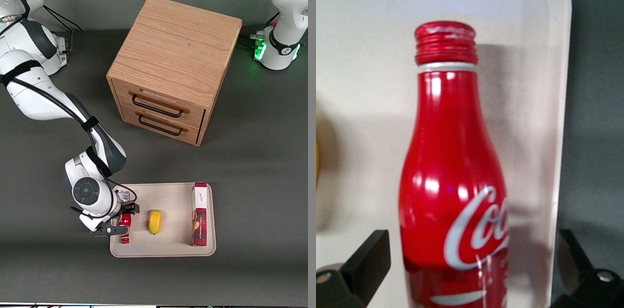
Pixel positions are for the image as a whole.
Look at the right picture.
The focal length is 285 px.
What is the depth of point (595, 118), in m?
0.161
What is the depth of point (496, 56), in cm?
16.2
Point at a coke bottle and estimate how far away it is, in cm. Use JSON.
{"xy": [453, 181], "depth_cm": 12.0}
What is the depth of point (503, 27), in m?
0.160
